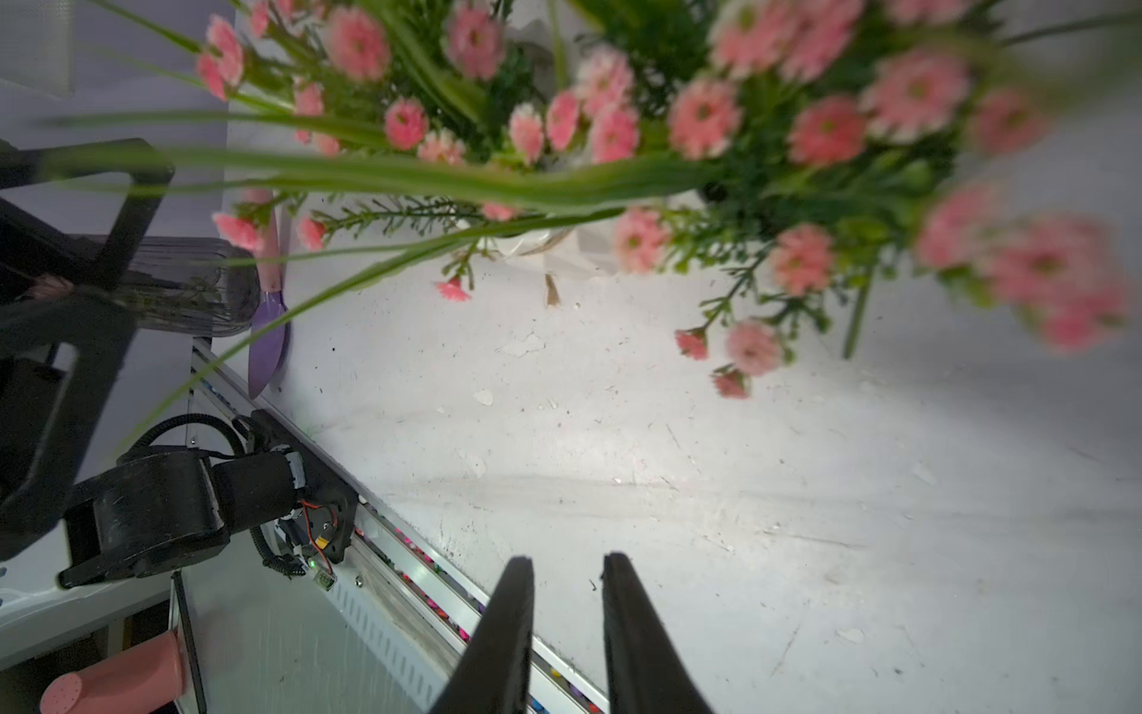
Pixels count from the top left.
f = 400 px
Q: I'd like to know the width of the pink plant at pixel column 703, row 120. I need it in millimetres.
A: about 11 millimetres
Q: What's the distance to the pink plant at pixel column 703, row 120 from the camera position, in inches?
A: about 2.3 inches
